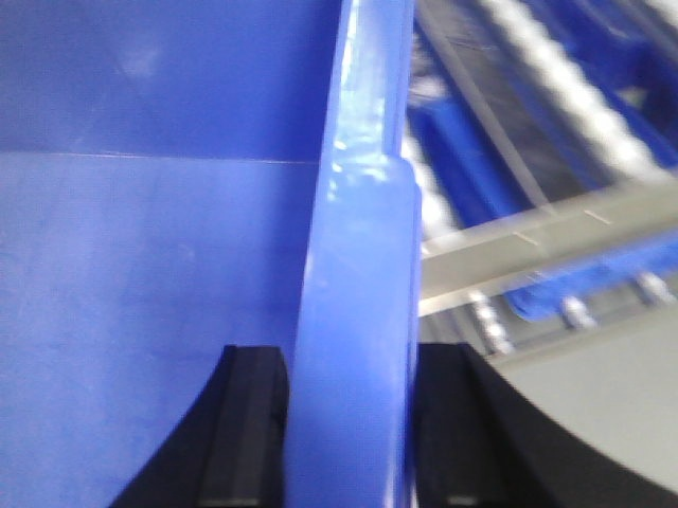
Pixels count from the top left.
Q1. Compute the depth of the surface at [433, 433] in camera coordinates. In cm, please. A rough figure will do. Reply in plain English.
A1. The depth of the surface at [433, 433] is 9 cm.

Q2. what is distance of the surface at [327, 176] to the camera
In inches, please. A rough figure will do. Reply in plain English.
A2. The distance between the lens and the surface at [327, 176] is 4 in.

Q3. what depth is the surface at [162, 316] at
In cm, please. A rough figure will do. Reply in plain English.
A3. Measured from the camera, the surface at [162, 316] is 26 cm away.

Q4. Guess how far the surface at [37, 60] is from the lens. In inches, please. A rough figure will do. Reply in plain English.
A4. The range from the camera to the surface at [37, 60] is 10 in.

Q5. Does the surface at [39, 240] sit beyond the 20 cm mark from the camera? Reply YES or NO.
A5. YES

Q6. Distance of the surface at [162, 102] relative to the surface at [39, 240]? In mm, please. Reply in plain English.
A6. Going straight from the surface at [39, 240] to the surface at [162, 102] covers 127 mm.

